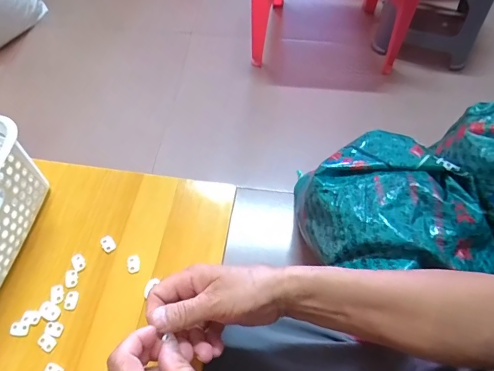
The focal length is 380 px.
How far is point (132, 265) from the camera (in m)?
0.426
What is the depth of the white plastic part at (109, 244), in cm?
44.0
